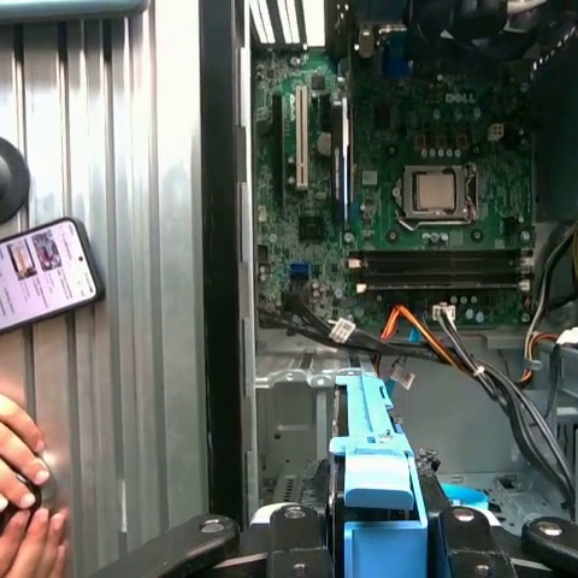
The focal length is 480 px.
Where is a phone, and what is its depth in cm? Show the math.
Pixel: (34, 276)
Opposite edges: (3, 239), (32, 323)
Size in pixels = √((32 − 3)² + (323 − 239)²) = 89 px
Real size ≈ 7.8 cm
Depth = focal length × real size / size in pixels = 480 × 7.8 / 89 = 42.1 cm
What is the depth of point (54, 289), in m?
0.42
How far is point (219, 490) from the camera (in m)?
0.26
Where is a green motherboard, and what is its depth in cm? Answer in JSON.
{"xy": [435, 133], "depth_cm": 41.7}
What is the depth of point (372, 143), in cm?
41.8
